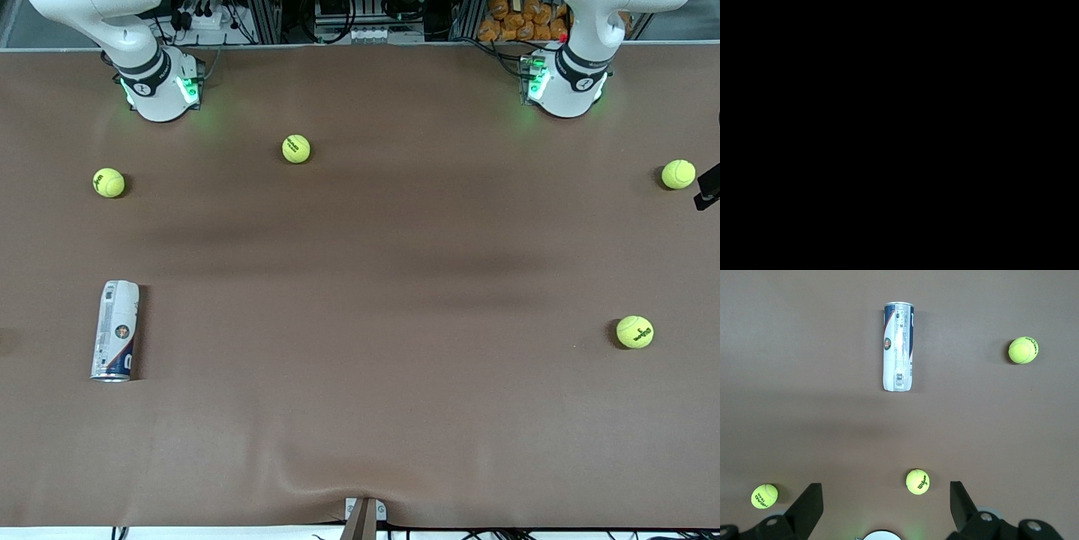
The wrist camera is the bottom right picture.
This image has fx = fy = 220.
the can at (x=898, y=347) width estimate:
7.6cm
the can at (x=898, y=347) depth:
52.3cm
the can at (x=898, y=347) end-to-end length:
21.1cm
